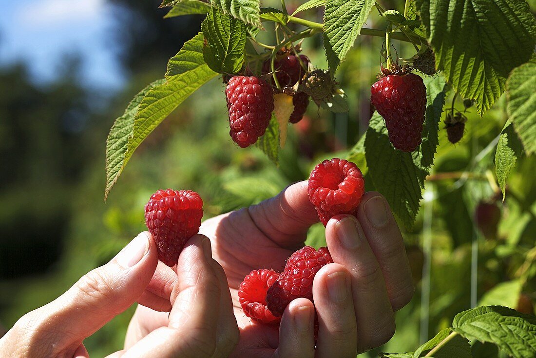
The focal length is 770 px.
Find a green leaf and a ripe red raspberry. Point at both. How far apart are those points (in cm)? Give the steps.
Green leaf: pixel (402, 164), depth ≈ 26.8 cm
Ripe red raspberry: pixel (400, 106), depth ≈ 23.9 cm
Offset across the image ≈ 1.8 cm
Depth offset = 26.8 - 23.9 = 2.9 cm
Straight-line distance = √(offset across the image² + depth offset²) = √(1.8² + 2.9²) = 3.4 cm
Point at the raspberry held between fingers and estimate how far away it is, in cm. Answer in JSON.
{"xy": [173, 221], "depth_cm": 26.1}
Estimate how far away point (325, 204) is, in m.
0.252
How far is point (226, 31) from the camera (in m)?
0.246
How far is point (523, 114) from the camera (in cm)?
20.4
